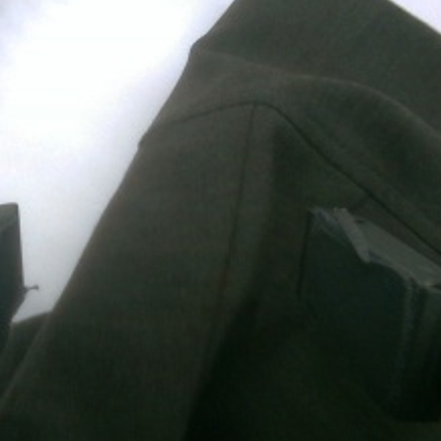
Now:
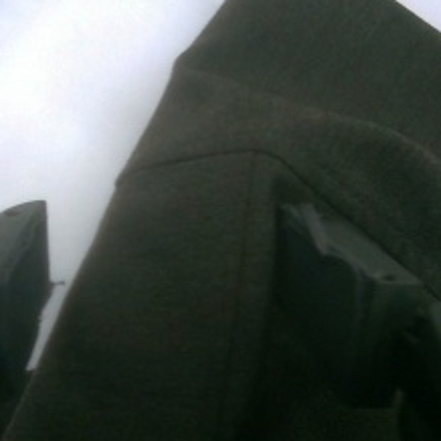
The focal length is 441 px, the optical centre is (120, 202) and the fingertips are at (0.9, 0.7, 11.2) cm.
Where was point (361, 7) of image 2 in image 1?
[354, 3]
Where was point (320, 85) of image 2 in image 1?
[320, 69]
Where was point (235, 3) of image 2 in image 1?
out of view
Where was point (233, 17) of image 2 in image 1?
[242, 10]
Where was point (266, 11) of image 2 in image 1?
[270, 5]
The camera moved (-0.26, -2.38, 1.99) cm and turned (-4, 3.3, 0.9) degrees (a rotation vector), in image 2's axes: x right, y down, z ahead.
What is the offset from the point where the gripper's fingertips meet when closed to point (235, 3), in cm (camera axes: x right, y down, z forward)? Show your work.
Same point in image 1: out of view, so can't triangulate
Depth by eye ≈ 15.3 cm
Right of the camera = (x − centre x) × depth / focal length = (235 − 120) × 15.3 / 441 = 4.0 cm
Down from the camera = (y − centre y) × depth / focal length = (3 − 202) × 15.3 / 441 = -6.9 cm
From the fingertips = (right, down, depth) − fingertips = (4.0, -6.9, 15.3) − (0.9, 0.7, 11.2) = (3.1, -7.6, 4.1) cm
If I closed now, would that point be between the fingertips? no
